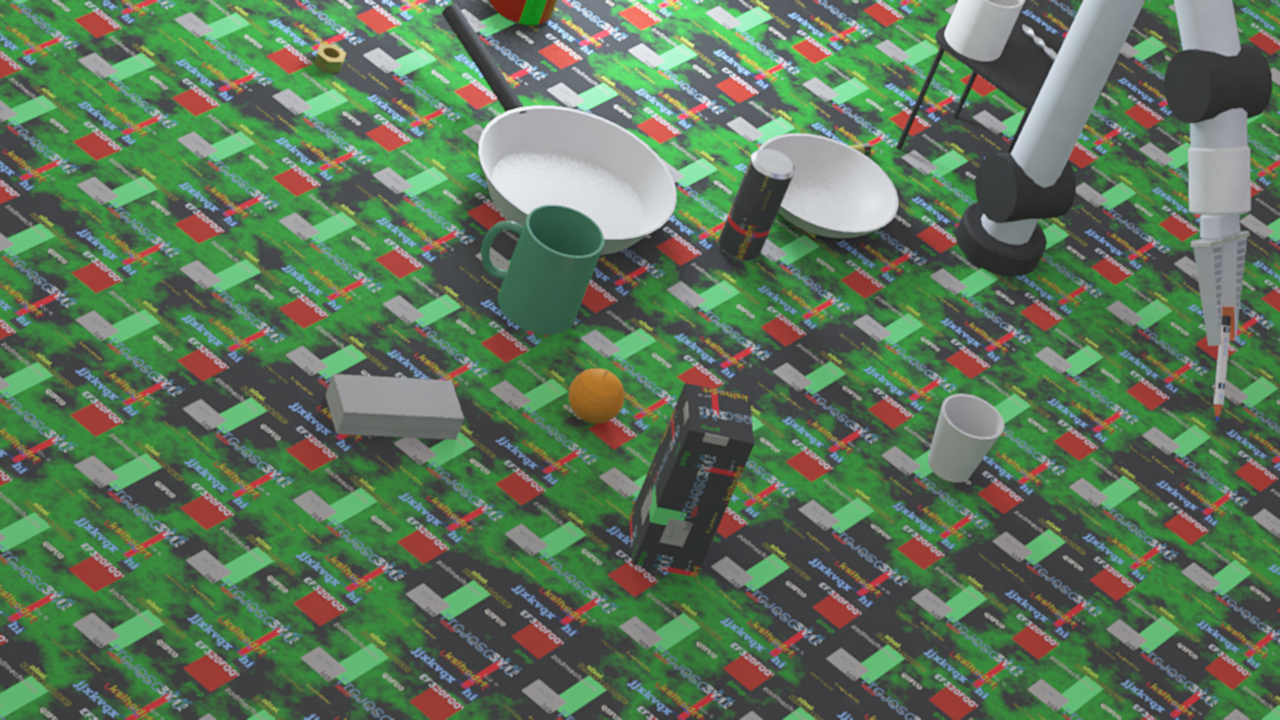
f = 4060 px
The distance between the camera and the pen seen at 1222,364 comes out to 460 centimetres.
From the lens, the cup seen at 963,436 is about 452 centimetres away.
The range from the camera to the spot at pixel 677,573 is 431 centimetres.
The picture puts the bowl seen at 833,187 at a depth of 492 centimetres.
The z-distance from the camera to the nut seen at 329,58 is 479 centimetres.
